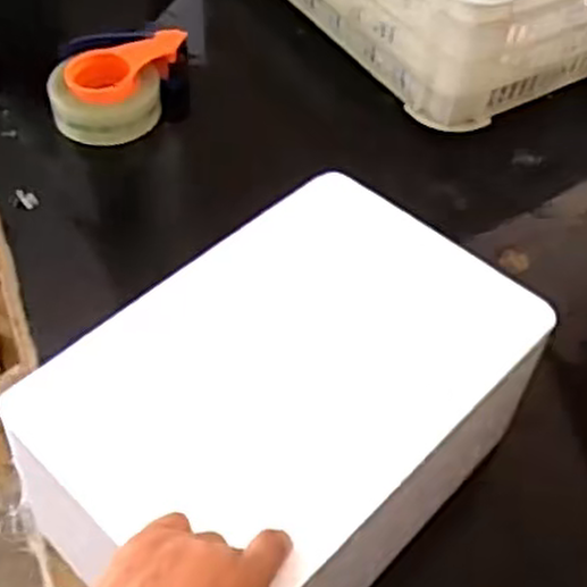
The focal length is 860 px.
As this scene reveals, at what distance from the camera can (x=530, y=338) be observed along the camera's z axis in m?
0.619

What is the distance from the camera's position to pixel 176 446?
552mm

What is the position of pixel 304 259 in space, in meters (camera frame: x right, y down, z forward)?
(0.008, -0.026, 0.645)

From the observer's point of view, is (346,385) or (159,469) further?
(346,385)

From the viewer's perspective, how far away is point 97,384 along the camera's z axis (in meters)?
0.560

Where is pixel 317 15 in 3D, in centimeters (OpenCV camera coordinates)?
(3.1, -36.1, 108.9)

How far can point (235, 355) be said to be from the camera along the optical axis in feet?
1.963

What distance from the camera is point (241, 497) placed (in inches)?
21.22

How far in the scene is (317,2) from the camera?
107.9 centimetres

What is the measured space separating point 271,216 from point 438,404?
193 mm

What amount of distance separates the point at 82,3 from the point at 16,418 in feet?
2.849

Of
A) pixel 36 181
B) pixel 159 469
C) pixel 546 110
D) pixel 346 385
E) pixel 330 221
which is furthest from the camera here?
pixel 546 110

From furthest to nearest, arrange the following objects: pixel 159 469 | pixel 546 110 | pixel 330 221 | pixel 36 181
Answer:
pixel 546 110
pixel 36 181
pixel 330 221
pixel 159 469

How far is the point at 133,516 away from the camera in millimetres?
511

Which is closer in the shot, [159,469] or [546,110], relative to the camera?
[159,469]

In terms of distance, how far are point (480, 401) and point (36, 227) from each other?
19.85 inches

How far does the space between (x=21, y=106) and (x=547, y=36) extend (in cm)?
61.5

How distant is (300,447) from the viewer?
0.566 meters

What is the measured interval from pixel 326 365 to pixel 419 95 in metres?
0.480

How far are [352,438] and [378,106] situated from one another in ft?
1.895

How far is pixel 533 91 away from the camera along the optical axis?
1.006 m

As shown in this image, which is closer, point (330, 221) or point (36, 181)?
point (330, 221)

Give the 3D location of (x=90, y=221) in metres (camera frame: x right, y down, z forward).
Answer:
(-0.214, -0.075, 0.886)
